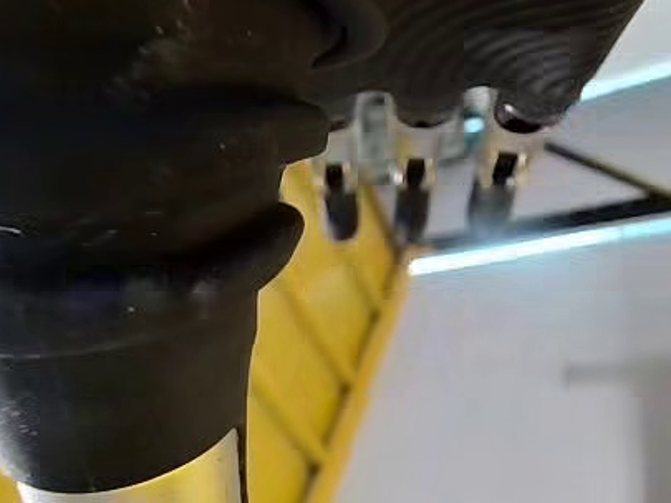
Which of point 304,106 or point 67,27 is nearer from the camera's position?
point 67,27

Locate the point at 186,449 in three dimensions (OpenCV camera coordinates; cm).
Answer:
(-2.1, 2.9, 7.1)

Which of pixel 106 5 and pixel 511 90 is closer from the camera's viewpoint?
pixel 106 5

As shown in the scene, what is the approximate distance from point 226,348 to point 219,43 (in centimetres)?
3.9

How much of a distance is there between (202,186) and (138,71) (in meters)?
0.014

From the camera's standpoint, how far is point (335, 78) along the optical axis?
0.314 ft

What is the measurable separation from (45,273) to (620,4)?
0.091 m

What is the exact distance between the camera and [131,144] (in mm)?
54

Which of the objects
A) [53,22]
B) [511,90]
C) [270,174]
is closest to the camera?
[53,22]

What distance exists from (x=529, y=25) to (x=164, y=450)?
86mm

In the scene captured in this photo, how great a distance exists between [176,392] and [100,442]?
12 millimetres

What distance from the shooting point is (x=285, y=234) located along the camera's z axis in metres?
0.075

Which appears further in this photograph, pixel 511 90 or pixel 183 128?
pixel 511 90

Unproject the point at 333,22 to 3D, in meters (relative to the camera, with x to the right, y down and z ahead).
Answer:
(0.000, -0.031, 0.070)

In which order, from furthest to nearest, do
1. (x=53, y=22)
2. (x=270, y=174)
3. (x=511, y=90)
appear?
(x=511, y=90)
(x=270, y=174)
(x=53, y=22)

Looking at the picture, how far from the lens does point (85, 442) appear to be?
0.215 feet

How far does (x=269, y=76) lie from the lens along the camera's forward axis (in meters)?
0.065

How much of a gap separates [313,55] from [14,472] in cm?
7.1

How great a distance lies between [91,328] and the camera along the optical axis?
56 millimetres

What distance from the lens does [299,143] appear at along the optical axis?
7.5cm

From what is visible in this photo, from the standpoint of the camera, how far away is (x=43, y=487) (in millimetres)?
68

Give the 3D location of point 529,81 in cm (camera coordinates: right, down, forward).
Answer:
(3.7, -3.2, 9.6)

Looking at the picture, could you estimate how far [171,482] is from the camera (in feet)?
0.233
